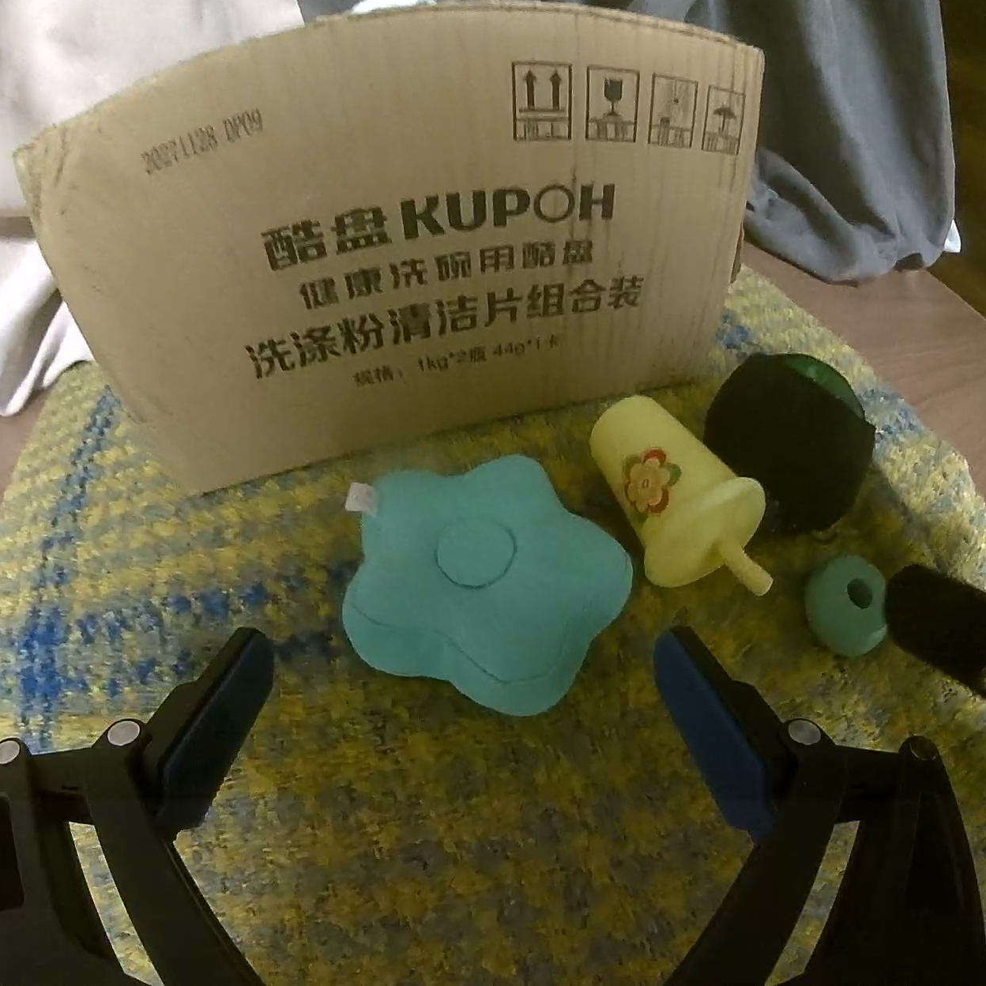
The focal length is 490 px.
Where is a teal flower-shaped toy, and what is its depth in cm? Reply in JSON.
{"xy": [483, 588], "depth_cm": 12.1}
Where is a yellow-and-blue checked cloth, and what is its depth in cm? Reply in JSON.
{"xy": [391, 830], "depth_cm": 10.3}
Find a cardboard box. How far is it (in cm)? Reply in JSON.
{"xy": [325, 238], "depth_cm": 11.6}
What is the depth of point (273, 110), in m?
0.084
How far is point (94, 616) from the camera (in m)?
0.146
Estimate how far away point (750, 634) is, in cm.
12.6
